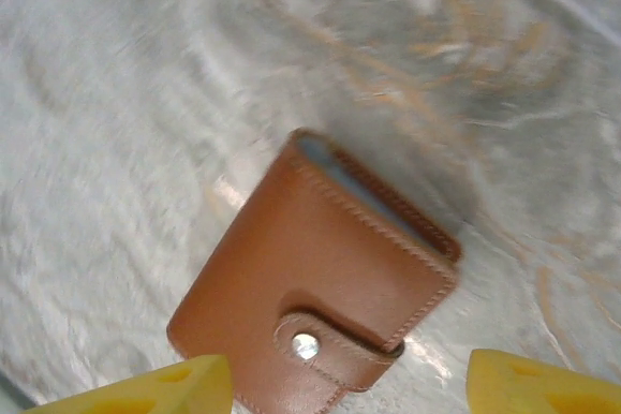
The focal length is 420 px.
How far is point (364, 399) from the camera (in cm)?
17.5
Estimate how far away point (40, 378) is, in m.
0.237
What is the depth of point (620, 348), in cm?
13.9
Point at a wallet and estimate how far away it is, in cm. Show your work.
Position in the image: (327, 266)
Edge pixels: (230, 226), (396, 359)
Apparent size = sqrt((396 - 230)^2 + (359 - 226)^2) = 213 px
Real size: about 7.4 cm
Distance = focal length * real size / apparent size = 420 * 7.4 / 213 = 14.6 cm
